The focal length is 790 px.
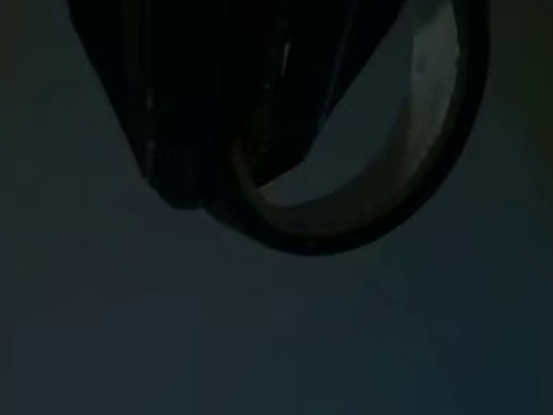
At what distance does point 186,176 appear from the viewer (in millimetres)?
87

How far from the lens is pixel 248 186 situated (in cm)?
9.1

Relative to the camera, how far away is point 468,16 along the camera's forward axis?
0.097m

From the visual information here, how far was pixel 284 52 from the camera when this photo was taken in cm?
7.7

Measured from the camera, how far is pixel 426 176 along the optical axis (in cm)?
10.2

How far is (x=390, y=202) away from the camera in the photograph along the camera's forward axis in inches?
4.03
